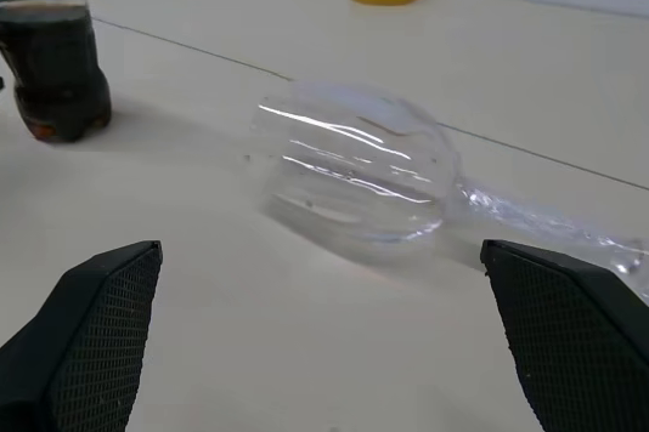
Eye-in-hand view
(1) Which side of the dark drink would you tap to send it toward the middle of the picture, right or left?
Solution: left
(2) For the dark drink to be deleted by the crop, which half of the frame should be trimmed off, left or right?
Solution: left
